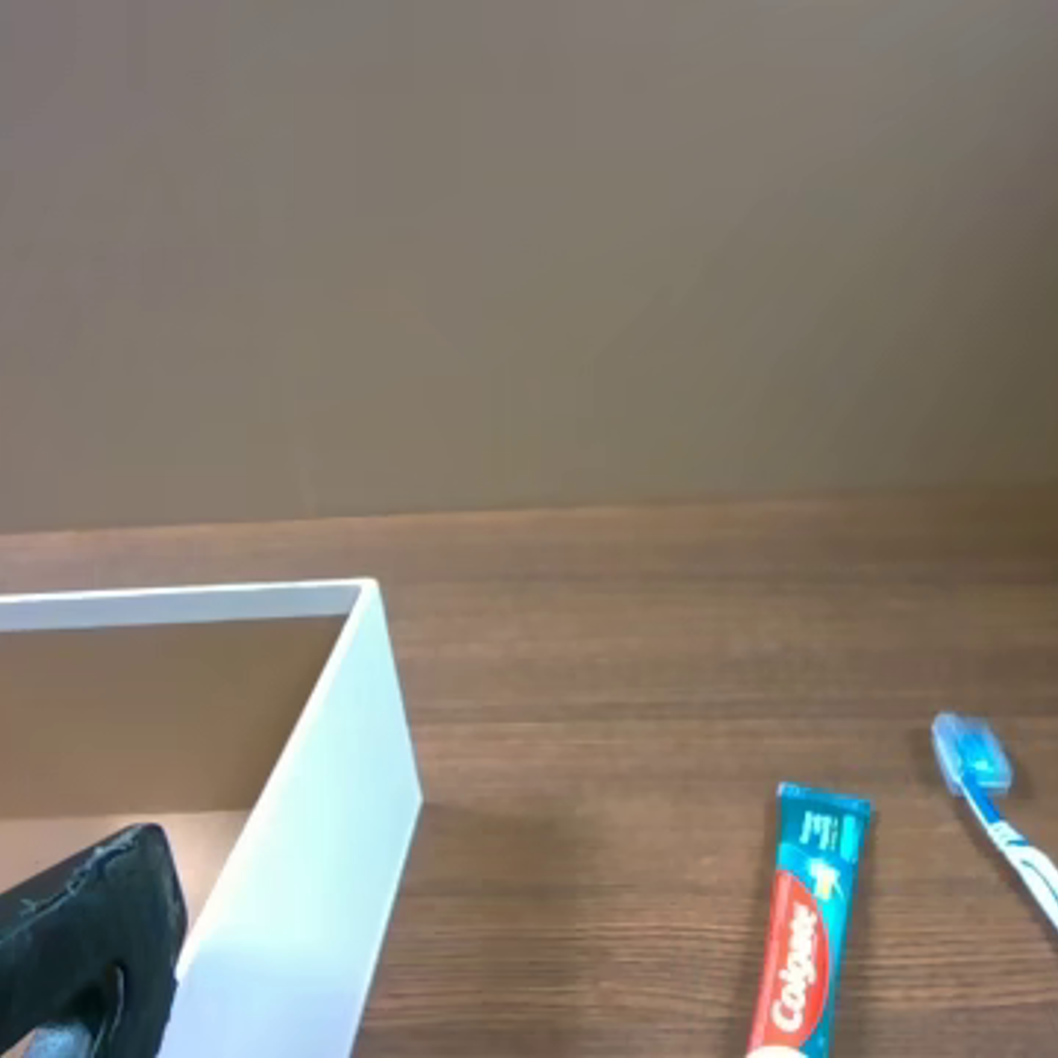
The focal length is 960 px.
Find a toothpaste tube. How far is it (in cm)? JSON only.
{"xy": [824, 818], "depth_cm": 34.7}
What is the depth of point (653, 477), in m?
0.63
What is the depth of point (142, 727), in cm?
36.4
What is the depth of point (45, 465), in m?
0.61
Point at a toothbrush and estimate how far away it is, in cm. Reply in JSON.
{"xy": [974, 762], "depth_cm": 37.2}
